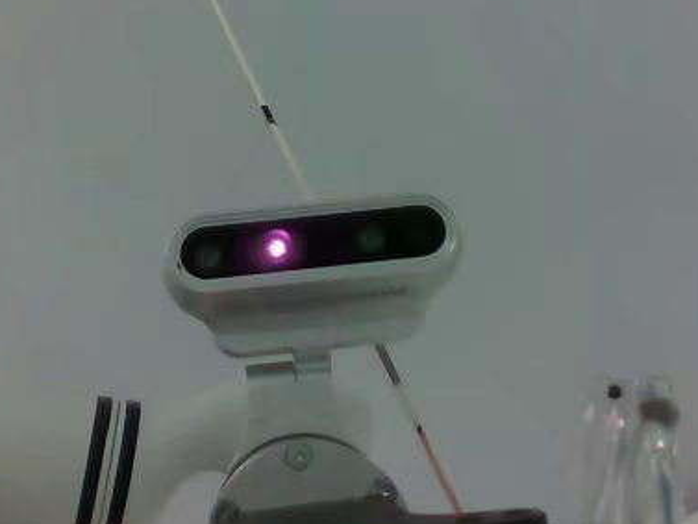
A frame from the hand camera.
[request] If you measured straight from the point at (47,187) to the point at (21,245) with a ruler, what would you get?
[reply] 3.7 cm
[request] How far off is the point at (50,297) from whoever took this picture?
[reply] 65.5 cm
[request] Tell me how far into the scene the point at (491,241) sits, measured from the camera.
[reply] 68.1 cm
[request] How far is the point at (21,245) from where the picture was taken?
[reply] 64.8 cm
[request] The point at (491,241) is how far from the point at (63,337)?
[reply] 26.2 cm
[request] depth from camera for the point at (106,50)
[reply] 63.5 cm
